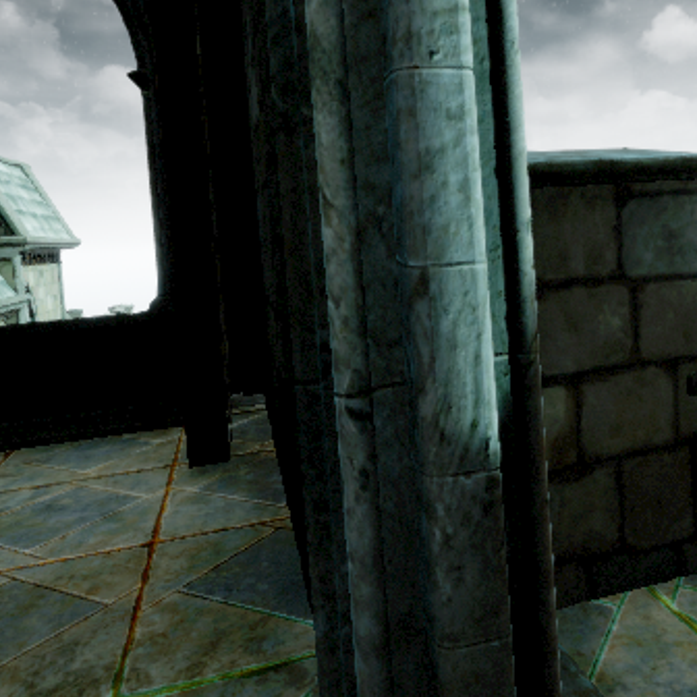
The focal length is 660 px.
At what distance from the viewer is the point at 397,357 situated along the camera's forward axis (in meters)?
1.28

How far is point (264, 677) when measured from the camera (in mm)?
2385

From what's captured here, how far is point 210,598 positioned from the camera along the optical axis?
9.62ft

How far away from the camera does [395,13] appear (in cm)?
109

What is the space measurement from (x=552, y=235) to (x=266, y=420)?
3719 millimetres

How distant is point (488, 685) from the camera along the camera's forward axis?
4.24ft

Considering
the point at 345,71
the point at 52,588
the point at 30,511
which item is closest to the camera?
the point at 345,71

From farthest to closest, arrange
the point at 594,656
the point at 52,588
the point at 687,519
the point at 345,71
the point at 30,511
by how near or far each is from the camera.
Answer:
the point at 30,511 → the point at 52,588 → the point at 687,519 → the point at 594,656 → the point at 345,71

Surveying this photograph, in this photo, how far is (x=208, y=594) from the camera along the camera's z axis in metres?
2.97

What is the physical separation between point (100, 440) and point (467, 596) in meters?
4.75

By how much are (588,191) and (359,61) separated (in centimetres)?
140

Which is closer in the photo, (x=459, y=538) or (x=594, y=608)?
(x=459, y=538)

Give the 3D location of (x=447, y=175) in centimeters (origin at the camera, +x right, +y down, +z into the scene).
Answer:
(18, -31, 114)

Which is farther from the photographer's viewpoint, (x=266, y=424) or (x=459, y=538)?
(x=266, y=424)

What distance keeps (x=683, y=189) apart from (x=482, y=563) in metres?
1.82

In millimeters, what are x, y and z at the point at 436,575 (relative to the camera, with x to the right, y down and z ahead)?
(169, 400, 1253)

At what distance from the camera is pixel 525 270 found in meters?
1.28

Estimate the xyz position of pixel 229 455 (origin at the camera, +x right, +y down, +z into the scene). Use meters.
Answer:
(-0.75, 0.67, 4.67)

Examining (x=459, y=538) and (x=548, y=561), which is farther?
(x=548, y=561)

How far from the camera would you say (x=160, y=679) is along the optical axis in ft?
8.06

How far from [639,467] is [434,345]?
1.68m

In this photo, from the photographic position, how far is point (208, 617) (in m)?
2.80

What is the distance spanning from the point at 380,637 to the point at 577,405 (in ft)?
4.46
